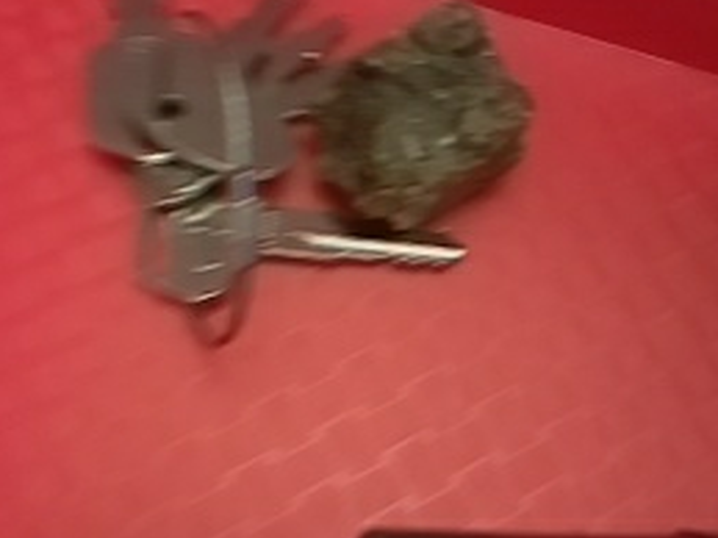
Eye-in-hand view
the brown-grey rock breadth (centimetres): 3.3
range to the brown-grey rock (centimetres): 14.3
